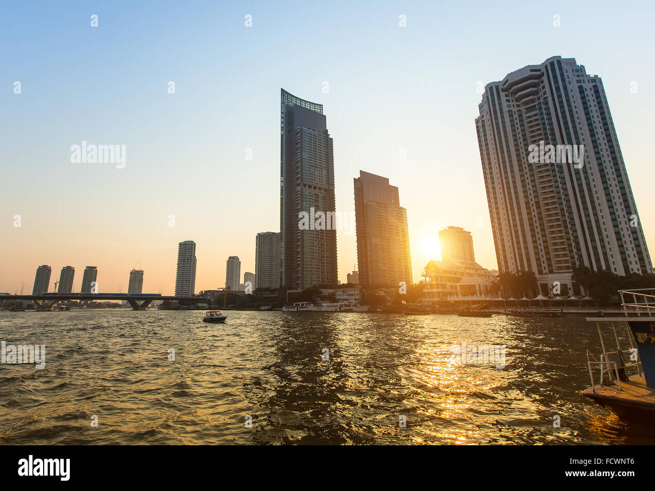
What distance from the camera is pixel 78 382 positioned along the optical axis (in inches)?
811

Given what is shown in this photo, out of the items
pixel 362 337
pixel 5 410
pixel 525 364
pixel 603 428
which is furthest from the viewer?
pixel 362 337

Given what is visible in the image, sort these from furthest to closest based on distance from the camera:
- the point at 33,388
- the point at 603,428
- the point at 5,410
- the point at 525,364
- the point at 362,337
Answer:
1. the point at 362,337
2. the point at 525,364
3. the point at 33,388
4. the point at 5,410
5. the point at 603,428

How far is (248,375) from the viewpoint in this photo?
22.6m

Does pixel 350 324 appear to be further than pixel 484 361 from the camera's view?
Yes

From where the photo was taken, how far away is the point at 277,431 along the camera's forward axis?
12602 millimetres

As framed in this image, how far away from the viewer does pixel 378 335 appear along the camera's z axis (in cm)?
5008

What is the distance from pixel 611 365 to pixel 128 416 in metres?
24.8

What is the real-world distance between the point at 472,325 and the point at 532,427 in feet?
180

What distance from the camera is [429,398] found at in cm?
1673

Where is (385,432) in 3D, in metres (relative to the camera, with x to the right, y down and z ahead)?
(2.36, 7.66, 12.29)

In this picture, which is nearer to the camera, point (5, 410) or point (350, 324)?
point (5, 410)

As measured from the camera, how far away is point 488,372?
2237 centimetres

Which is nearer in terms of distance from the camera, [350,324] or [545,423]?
[545,423]

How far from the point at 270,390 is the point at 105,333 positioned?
5292 cm

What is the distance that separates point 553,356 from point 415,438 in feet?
79.8

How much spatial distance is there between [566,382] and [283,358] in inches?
870

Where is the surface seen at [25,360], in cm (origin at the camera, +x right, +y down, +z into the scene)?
(-2818, 1080, 2794)

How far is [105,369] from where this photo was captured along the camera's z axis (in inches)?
964

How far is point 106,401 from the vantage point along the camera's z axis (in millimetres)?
16538

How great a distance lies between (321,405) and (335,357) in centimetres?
1390

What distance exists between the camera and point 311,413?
1463 cm

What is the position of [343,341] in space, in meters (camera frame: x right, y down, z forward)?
(2.25, 13.33, 41.46)
